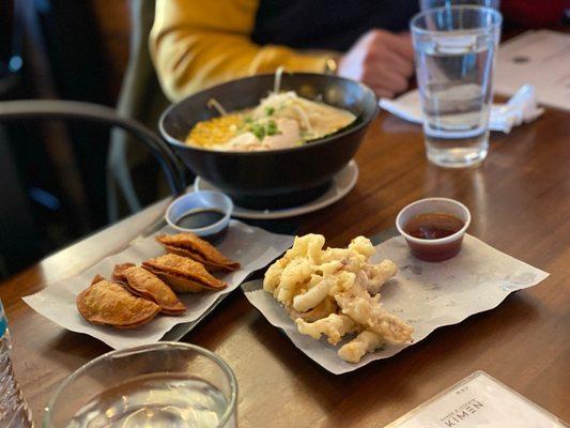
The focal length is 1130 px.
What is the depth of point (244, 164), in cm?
105.7
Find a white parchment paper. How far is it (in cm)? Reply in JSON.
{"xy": [417, 295], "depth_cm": 92.7}
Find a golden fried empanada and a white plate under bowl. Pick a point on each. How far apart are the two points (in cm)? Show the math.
Golden fried empanada: pixel (114, 306), depth ≈ 92.7 cm
White plate under bowl: pixel (316, 204), depth ≈ 109.7 cm
Gap in the image plane ≈ 19.0 cm
Depth gap = 109.7 - 92.7 = 17.0 cm
Total distance = √(gap in the image plane² + depth gap²) = √(19.0² + 17.0²) = 25.5 cm
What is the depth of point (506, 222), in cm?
102.8
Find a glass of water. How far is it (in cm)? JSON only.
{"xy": [456, 80], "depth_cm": 115.5}
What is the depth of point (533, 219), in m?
1.02
